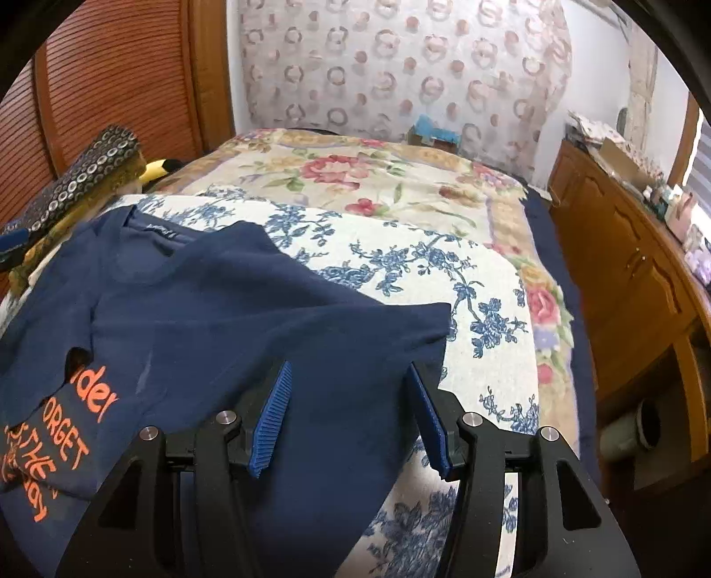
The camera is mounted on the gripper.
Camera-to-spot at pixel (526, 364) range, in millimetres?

148 millimetres

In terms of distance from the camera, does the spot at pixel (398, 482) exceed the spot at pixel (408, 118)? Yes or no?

no

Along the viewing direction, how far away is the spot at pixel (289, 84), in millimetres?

1507 millimetres

